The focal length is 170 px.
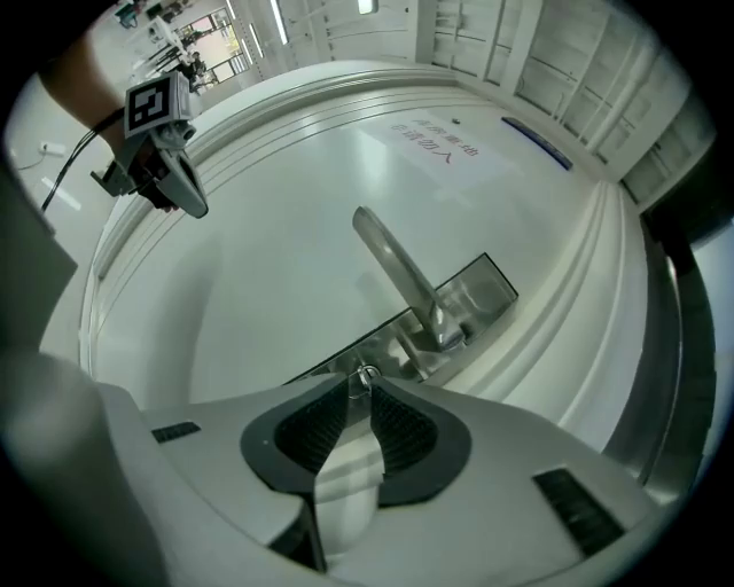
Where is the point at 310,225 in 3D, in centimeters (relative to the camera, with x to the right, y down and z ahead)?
(-7.8, -9.3, 22.6)

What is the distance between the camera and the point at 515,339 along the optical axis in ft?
0.483

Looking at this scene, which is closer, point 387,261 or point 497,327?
point 387,261

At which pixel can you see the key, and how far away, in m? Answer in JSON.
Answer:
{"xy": [365, 375], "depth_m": 0.160}

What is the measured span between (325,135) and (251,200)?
0.223 m

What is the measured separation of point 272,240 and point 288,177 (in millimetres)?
141

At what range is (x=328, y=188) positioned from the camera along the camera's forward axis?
0.809 feet

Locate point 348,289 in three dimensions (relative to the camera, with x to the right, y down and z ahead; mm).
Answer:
(-21, -3, 196)

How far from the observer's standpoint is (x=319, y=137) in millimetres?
304

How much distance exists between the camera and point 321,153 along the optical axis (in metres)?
0.280

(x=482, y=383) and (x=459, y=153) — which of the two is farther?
(x=459, y=153)

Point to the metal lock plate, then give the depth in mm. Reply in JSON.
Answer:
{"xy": [459, 302], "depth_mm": 180}

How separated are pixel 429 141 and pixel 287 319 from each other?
0.422 meters

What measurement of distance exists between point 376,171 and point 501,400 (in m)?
0.346

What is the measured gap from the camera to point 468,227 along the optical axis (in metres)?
0.214

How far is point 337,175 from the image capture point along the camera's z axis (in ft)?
0.836

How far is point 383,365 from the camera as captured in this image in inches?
6.39

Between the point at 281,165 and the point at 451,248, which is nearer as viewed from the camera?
the point at 451,248

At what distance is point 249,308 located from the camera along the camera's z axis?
19.4cm
